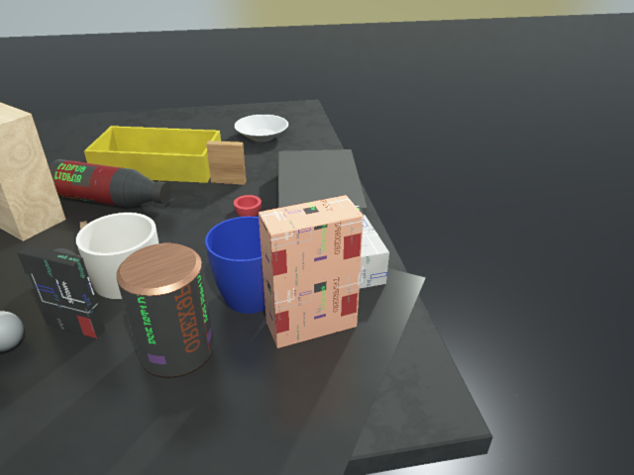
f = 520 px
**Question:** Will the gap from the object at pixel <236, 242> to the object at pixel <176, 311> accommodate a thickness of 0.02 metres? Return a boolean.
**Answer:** true

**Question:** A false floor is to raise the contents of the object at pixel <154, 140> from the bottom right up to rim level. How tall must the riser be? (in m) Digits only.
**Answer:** 0.04

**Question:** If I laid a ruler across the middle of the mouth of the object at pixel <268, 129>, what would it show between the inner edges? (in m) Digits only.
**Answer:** 0.09

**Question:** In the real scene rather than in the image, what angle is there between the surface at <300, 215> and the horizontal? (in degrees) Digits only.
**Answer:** 0

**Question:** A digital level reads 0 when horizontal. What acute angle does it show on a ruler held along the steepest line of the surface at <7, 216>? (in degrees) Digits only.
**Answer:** 89

